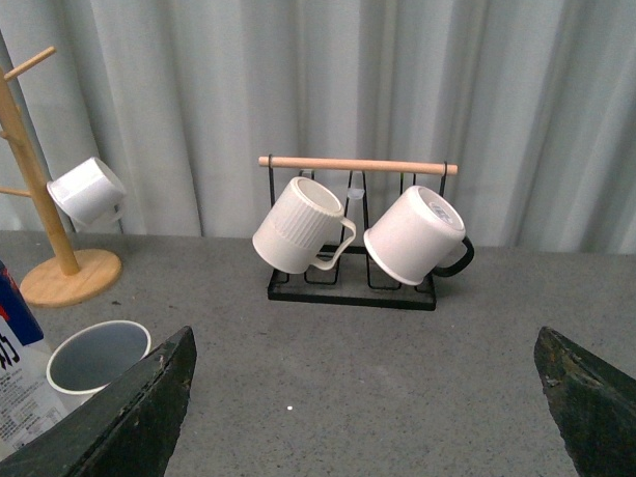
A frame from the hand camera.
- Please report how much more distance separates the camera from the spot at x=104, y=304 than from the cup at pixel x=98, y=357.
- Around 7.0 inches deeper.
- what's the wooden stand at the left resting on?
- the dark grey tabletop
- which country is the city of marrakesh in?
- morocco
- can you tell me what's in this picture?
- a dark grey table in front of a pale curtain, with white mugs on a black rack and a wooden stand, another white cup at the left, a partly visible carton-like item, and dark gripper fingers at the edges.
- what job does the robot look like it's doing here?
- putting mugs on a rack
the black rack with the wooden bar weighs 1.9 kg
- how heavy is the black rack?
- 1.9 kg
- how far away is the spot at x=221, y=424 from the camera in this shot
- That's 15.5 inches.
